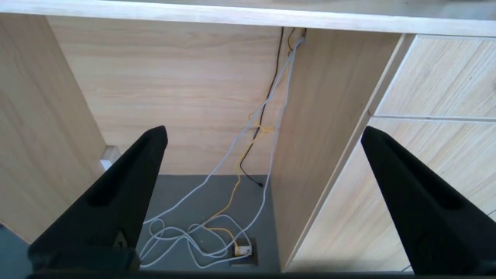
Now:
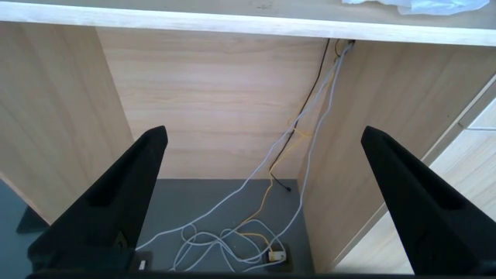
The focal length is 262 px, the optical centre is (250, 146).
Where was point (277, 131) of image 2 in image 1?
[243, 126]
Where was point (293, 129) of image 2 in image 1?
[258, 124]
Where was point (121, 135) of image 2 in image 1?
[85, 129]
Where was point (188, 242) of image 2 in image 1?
[155, 236]
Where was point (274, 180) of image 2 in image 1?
[245, 175]
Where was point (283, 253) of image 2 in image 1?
[249, 247]
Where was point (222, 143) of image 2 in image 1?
[190, 139]
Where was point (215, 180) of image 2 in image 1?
[187, 175]
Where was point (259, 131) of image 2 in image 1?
[225, 126]
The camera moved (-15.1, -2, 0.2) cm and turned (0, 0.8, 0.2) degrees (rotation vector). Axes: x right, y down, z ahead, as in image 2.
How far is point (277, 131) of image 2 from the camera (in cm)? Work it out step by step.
In image 1: (243, 126)
Lens distortion: small
Without the rotation = (243, 126) rotated by (0, -0.8, -0.2) degrees = (239, 126)
Parallax in x = 239 - 277 = -38 px
Pixels from centre = 239 - 250 = -11 px
Depth = (focal length × move right - pixels from centre × move ahead) / parallax = (262 × (-15.1) - (-11) × 0.2) / (-38) = (-3956.2 - (-2.2)) / (-38) = -3954 / (-38) = 104.1 cm
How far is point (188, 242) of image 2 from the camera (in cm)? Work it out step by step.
In image 1: (155, 236)
Lens distortion: small
Without the rotation = (155, 236) rotated by (0, -0.8, -0.2) degrees = (151, 237)
Parallax in x = 151 - 188 = -37 px
Pixels from centre = 151 - 250 = -99 px
Depth = (focal length × move right - pixels from centre × move ahead) / parallax = (262 × (-15.1) - (-99) × 0.2) / (-37) = (-3956.2 - (-19.8)) / (-37) = -3936.4 / (-37) = 106.4 cm
